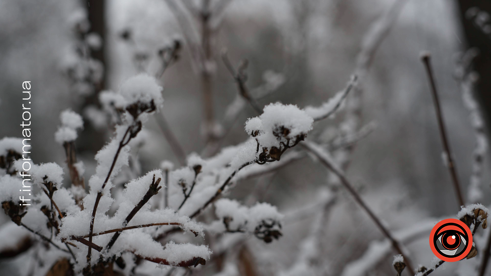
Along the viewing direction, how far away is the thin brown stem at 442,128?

Seen from the camera, the thin brown stem at 442,128 lies at a depth of 21.4 cm.

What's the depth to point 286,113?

The camera is separated from point 286,113 by 12.4 cm.

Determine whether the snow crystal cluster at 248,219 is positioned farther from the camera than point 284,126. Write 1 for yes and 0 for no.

1

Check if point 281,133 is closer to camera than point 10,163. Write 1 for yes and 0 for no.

1

